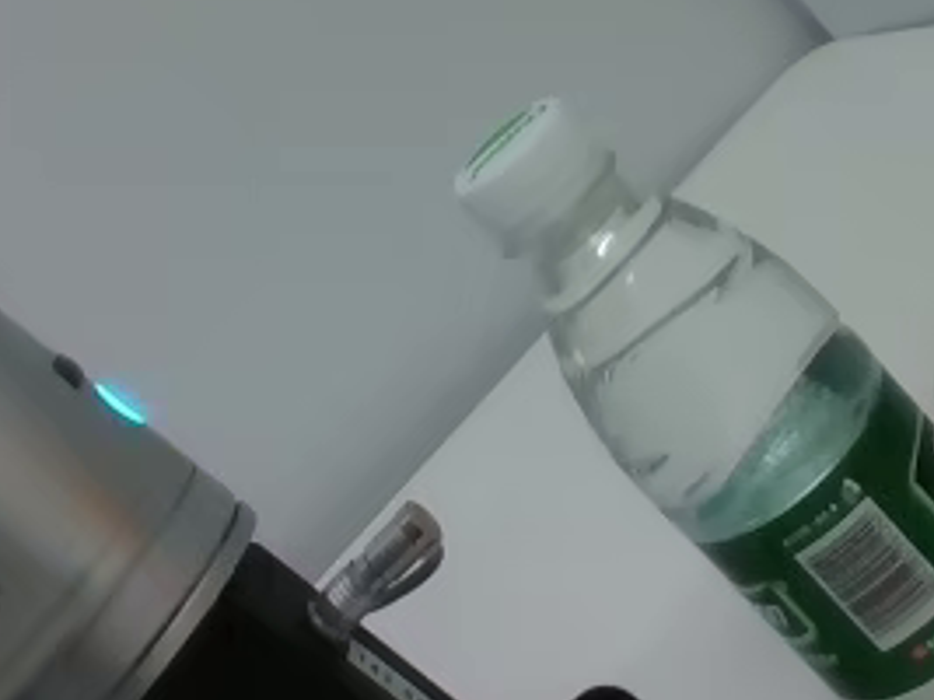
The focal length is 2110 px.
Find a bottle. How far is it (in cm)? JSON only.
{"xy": [767, 460], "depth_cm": 45.5}
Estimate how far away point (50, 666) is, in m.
0.372
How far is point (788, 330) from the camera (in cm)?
46.0
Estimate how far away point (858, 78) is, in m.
0.895
